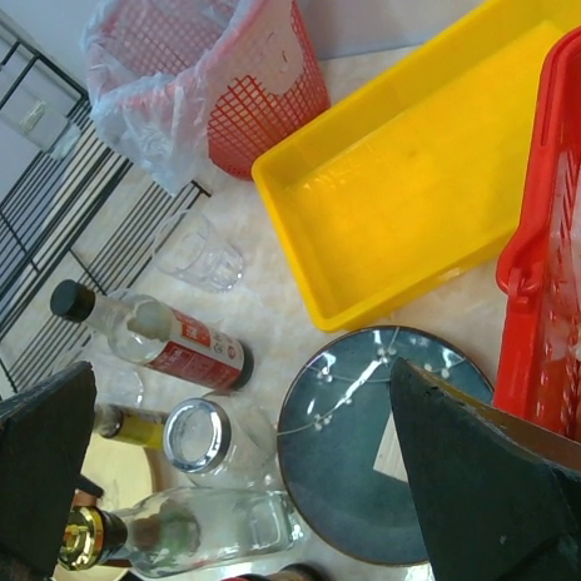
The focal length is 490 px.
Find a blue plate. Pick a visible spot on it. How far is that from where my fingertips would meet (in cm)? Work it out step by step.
Where the fingertips would meet: at (244, 371), depth ≈ 14.9 cm
Blue plate: at (358, 507), depth ≈ 44.9 cm
Ahead = object depth − fingertip depth = 44.9 − 14.9 = 30.0 cm
Right of the fingertips ≈ 9.8 cm
Down from the fingertips ≈ 16.7 cm
Total distance = √(ahead² + right² + down²) = √(30.0² + 9.8² + 16.7²) = 35.7 cm
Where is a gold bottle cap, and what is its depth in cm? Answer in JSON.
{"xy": [83, 541], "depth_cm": 27.7}
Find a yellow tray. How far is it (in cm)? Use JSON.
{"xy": [395, 194], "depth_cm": 55.3}
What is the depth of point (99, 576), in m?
0.562
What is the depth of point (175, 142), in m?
0.480
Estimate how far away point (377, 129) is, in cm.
59.0
